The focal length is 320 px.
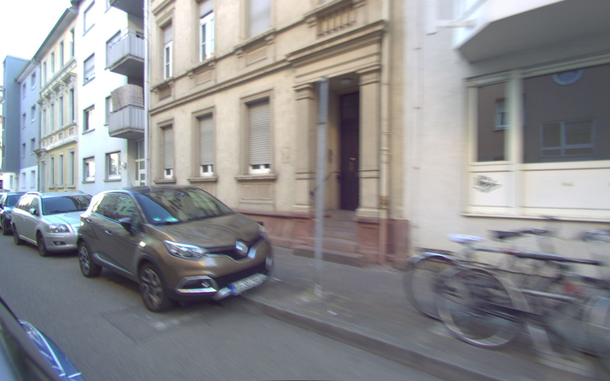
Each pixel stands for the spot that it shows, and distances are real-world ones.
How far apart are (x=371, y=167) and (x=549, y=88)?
279 cm

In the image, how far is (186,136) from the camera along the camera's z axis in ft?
34.3

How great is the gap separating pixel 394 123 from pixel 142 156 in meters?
11.5

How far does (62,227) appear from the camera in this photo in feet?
24.2

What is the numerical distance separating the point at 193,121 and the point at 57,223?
4.63 meters

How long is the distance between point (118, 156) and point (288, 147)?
1368 centimetres

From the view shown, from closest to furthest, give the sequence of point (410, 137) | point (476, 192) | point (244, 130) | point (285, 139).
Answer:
point (476, 192) → point (410, 137) → point (285, 139) → point (244, 130)

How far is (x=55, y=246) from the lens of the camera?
7.22 metres

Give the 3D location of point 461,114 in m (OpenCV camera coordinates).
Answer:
(2.54, -1.15, 5.00)

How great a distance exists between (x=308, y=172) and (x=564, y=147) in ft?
14.2

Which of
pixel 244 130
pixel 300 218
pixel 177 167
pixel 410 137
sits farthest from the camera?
pixel 177 167

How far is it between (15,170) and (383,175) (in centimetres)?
3750

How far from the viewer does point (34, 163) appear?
26.2m

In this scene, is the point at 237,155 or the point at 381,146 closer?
the point at 381,146

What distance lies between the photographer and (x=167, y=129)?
38.5ft

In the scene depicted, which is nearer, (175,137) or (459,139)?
(459,139)

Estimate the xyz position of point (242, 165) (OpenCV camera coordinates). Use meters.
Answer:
(-1.55, -0.62, 8.57)

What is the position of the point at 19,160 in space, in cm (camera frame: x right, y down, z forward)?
(-2689, -269, 3031)

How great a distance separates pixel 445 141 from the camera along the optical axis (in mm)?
5155

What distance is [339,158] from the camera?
7.72 meters

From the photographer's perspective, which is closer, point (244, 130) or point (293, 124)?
point (293, 124)

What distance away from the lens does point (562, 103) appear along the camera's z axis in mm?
4243

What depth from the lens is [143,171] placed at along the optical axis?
13.5 metres
